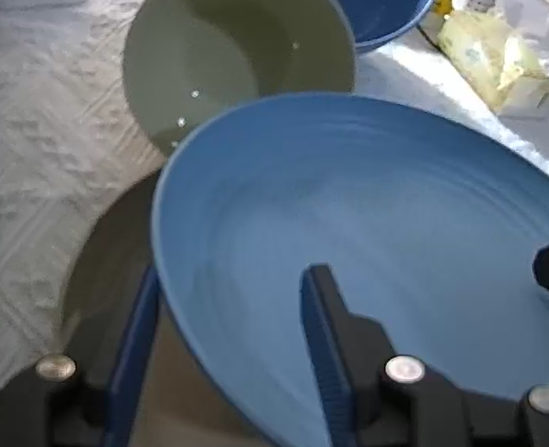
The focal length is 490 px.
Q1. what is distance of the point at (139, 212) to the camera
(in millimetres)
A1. About 193 mm from the camera.

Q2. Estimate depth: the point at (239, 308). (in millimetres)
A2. 153 mm, roughly.

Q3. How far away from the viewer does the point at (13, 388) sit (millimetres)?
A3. I'd estimate 72 mm.

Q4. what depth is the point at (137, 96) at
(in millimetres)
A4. 238 mm.

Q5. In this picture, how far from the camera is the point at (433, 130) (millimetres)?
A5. Looks like 230 mm.

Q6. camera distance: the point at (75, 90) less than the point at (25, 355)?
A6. no

